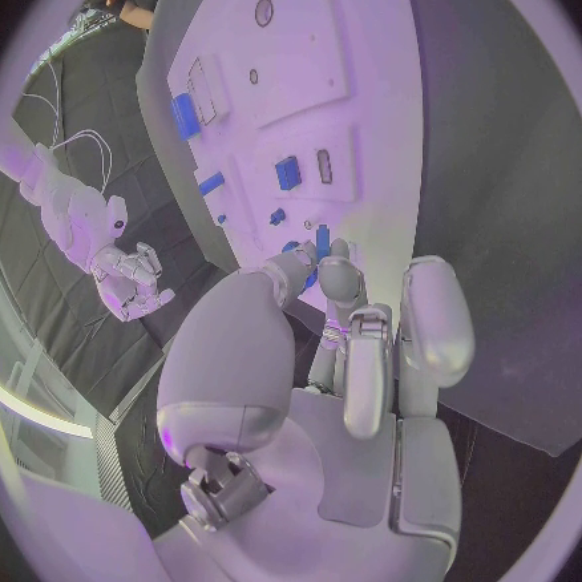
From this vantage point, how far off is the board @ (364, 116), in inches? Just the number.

4.0

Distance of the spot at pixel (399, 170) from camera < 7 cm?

No.

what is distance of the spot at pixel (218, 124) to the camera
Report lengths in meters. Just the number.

0.206

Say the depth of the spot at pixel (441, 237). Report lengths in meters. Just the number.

0.114

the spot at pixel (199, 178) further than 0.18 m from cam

Yes.

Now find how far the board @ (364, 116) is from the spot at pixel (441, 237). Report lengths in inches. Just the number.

3.9

